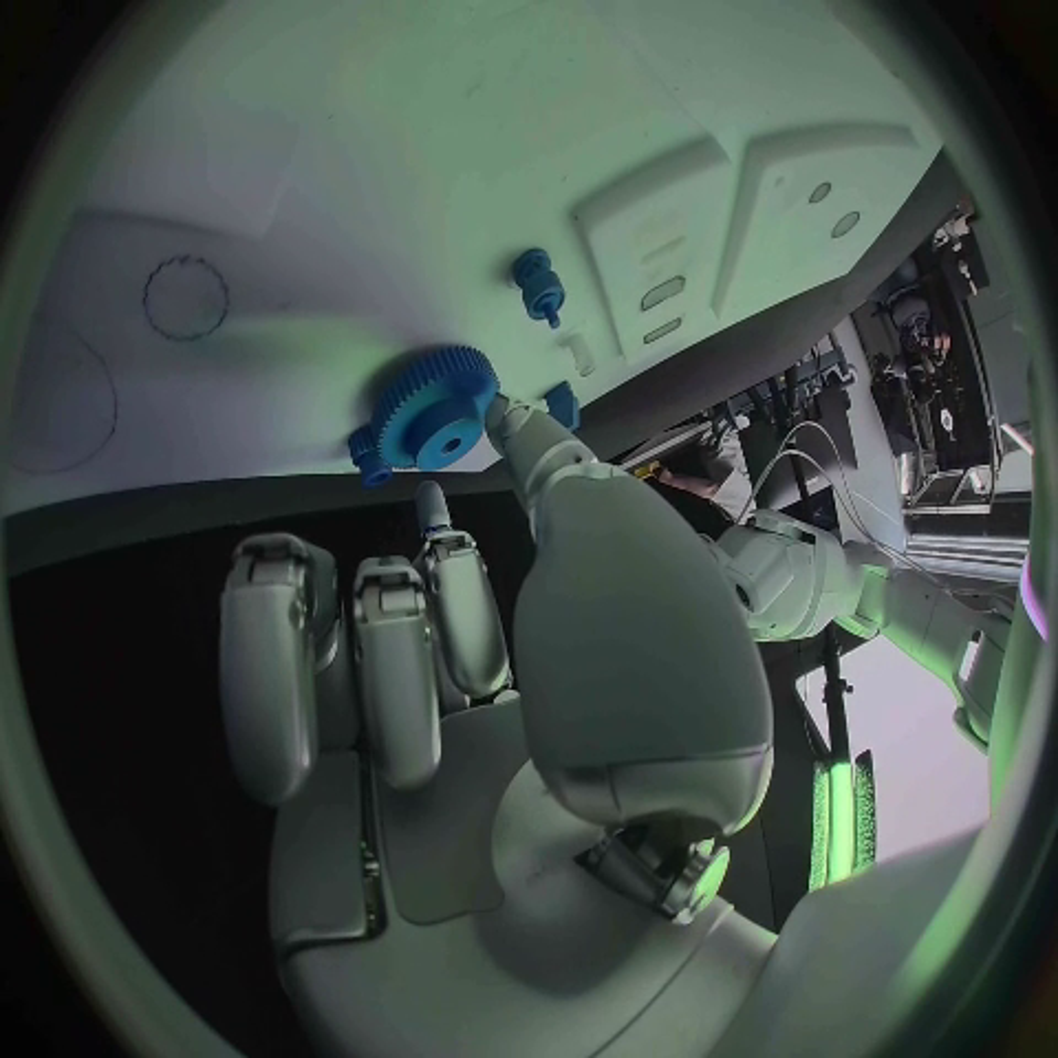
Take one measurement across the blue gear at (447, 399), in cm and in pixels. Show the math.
Actual size ≈ 5.9 cm
Opposite edges: (385, 462), (488, 359)
Size in the image = √((488 - 385)² + (462 - 359)²) = 146 px
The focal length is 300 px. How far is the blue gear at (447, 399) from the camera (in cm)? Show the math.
Depth = focal length × actual size / size in the image = 300 × 5.9 / 146 = 12.1 cm
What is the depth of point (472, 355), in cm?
11.2
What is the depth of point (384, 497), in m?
0.241
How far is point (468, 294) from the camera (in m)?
0.088
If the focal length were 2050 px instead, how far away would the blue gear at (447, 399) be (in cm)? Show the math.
Depth = focal length × actual size / size in the image = 2050 × 5.9 / 146 = 82.8 cm
